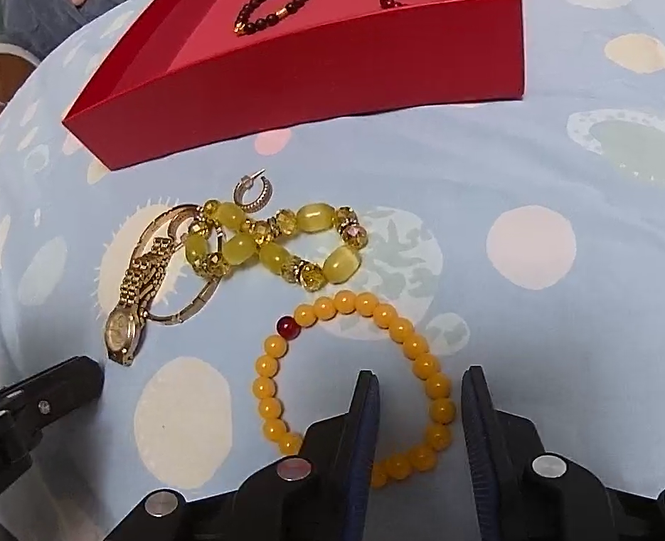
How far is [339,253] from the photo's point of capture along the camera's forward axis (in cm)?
15.3

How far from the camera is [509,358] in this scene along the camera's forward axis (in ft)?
0.390

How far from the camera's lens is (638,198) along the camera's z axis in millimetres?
124

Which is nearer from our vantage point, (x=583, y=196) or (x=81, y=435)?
(x=583, y=196)

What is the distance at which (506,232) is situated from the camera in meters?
0.137

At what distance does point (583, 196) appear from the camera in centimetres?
13.2

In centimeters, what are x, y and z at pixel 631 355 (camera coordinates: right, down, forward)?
(8.5, 2.5, 10.5)

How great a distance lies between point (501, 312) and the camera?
0.126 m

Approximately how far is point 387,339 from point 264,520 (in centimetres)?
7.9

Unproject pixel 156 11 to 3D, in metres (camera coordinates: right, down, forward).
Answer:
(-0.140, -0.187, 0.268)

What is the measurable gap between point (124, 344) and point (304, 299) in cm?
8.5

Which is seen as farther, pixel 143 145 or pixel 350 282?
pixel 143 145

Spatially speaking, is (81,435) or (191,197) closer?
(81,435)

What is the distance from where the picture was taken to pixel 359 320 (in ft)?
0.468

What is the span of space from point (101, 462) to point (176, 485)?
0.150ft

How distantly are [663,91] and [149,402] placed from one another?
0.251m

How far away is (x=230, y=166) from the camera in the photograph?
8.04 inches

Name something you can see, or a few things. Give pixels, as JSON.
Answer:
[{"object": "orange bead bracelet", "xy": [417, 346]}]
